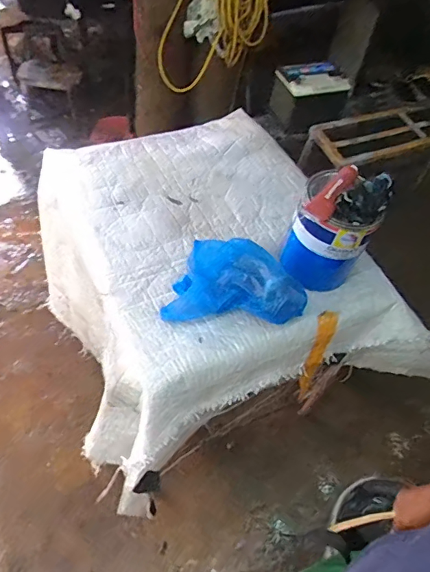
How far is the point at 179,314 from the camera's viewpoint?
0.936 m

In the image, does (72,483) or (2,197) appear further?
(2,197)

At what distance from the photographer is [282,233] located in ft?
3.695

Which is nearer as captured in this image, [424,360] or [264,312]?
[264,312]

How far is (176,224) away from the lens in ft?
3.663

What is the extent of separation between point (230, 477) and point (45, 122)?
2.015 m

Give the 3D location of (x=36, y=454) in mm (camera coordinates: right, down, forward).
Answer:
(-561, 529, 1494)

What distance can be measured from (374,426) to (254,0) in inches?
69.17

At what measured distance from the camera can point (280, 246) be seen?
1.123 metres

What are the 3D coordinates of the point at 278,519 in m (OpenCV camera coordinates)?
(0.199, 0.728, 1.477)

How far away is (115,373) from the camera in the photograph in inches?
37.74

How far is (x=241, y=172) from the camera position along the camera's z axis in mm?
1221

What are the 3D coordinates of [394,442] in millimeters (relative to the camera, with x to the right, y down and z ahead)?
(648, 566, 1704)

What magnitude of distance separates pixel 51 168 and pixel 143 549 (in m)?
1.085

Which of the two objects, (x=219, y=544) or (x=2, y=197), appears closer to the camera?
(x=219, y=544)

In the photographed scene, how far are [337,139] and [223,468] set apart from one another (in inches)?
47.12

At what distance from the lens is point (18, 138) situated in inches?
96.55

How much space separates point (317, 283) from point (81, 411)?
96.0 cm

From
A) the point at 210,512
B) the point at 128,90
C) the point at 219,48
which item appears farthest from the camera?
the point at 128,90

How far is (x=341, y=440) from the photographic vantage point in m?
1.600

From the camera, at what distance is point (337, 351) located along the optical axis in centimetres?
107.9

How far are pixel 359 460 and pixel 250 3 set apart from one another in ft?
5.881

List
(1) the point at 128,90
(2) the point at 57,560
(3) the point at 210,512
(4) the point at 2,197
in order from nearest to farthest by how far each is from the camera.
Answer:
(2) the point at 57,560 < (3) the point at 210,512 < (4) the point at 2,197 < (1) the point at 128,90
